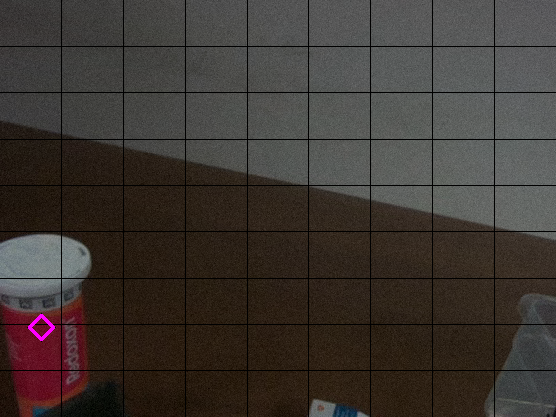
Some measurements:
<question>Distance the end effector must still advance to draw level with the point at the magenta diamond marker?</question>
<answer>6.2 cm</answer>
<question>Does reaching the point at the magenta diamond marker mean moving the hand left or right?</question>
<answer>Left</answer>
